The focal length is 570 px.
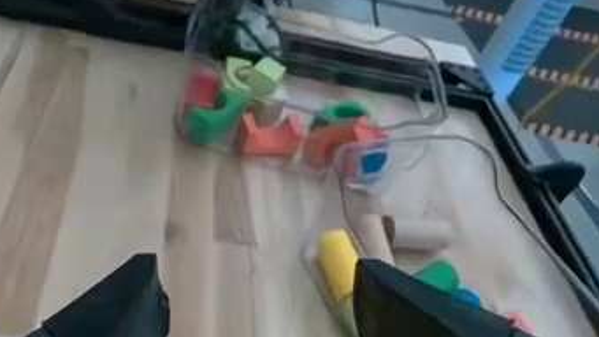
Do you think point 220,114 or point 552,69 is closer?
point 220,114

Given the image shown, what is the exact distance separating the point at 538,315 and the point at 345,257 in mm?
205

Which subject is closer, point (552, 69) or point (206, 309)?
point (206, 309)

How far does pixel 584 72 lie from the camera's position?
337.8 centimetres

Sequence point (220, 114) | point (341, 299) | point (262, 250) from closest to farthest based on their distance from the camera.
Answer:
point (341, 299)
point (262, 250)
point (220, 114)

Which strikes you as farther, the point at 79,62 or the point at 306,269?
the point at 79,62

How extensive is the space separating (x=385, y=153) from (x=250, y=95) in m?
0.157

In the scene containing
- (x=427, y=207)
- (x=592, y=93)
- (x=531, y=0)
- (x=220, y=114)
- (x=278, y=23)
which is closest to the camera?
(x=220, y=114)

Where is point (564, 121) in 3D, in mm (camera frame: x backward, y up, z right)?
(-2917, 217, 1226)

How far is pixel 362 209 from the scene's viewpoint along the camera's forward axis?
0.592m

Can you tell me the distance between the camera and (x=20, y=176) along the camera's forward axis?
0.467 metres

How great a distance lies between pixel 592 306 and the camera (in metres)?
0.589

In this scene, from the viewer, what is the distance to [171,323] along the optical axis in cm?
42.1

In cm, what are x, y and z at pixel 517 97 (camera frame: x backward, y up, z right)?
(-294.0, 33.9, 102.3)

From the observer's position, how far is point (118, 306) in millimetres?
78

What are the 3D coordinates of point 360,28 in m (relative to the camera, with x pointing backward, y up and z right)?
(-0.905, 0.213, 0.089)

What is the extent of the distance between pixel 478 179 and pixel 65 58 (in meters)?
0.492

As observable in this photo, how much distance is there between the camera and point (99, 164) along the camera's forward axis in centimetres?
51.1

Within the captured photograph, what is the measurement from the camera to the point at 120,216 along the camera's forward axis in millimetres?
477

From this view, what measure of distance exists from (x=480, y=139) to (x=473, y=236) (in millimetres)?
189

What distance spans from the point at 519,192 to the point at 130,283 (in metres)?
0.679

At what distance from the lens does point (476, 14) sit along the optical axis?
11.743 ft

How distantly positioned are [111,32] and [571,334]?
1.915 feet
